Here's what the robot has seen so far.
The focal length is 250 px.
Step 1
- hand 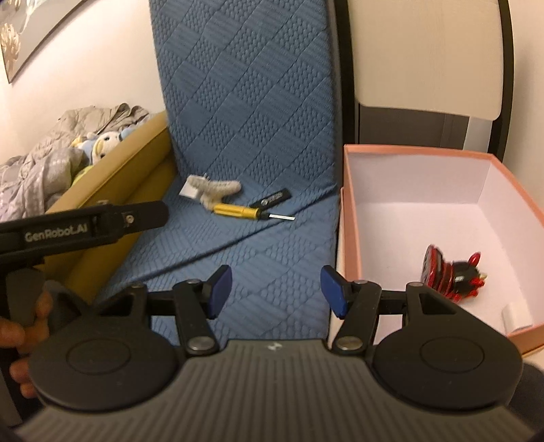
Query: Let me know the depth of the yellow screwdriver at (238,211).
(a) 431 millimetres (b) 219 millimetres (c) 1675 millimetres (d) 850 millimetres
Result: a
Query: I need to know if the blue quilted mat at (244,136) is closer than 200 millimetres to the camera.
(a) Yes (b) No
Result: b
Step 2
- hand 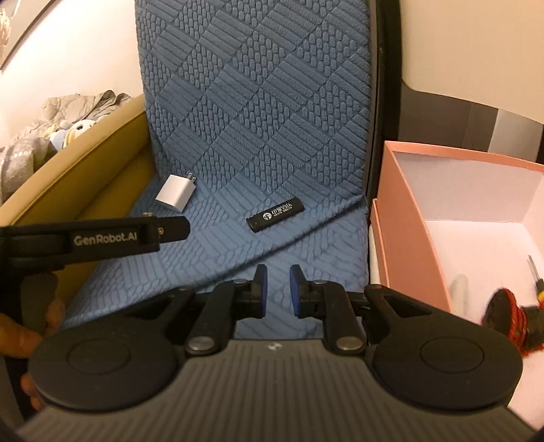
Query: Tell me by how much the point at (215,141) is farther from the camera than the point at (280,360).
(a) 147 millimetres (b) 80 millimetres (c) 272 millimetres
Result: c
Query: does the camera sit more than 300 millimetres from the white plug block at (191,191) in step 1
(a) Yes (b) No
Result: a
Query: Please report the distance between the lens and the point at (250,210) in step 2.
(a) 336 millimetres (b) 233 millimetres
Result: a
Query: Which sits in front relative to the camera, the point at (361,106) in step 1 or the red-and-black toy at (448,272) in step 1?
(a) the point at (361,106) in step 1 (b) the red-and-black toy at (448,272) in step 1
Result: b
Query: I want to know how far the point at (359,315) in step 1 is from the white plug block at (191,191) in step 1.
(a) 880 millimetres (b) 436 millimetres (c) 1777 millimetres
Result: b
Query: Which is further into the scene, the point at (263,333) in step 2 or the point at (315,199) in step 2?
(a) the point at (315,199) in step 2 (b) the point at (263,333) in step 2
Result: a
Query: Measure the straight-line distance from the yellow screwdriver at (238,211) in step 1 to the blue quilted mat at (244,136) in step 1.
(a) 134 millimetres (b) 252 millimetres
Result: a
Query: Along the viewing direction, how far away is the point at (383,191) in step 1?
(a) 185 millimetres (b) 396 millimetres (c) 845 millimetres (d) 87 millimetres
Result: b
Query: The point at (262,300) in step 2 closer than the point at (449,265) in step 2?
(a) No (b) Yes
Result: b
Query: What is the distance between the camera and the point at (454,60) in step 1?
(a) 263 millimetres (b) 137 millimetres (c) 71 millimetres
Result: a
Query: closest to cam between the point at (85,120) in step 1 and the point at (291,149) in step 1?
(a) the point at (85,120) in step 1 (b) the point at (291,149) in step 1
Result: b
